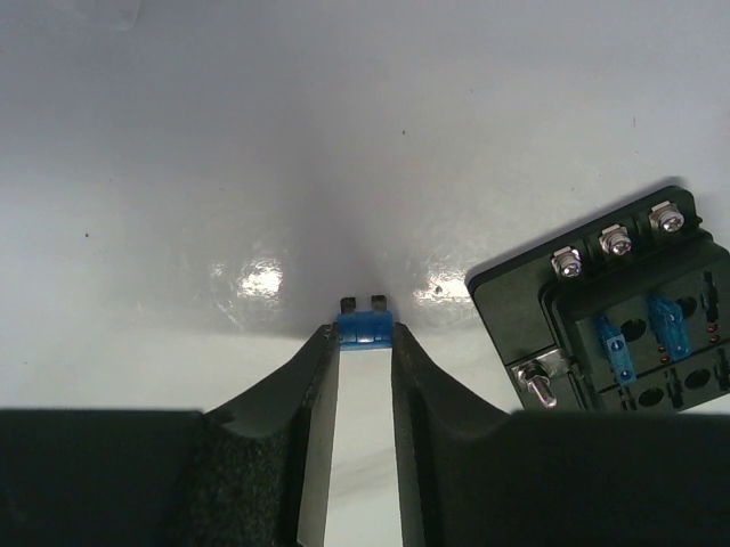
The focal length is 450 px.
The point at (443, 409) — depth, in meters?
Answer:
about 0.077 m
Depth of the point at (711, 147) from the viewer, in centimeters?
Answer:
about 12.7 cm
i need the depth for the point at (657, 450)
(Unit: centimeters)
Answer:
about 3.3 cm
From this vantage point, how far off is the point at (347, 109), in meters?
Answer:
about 0.119 m
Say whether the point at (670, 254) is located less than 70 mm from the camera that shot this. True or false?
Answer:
false
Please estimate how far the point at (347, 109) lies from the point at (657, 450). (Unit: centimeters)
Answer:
about 10.6 cm
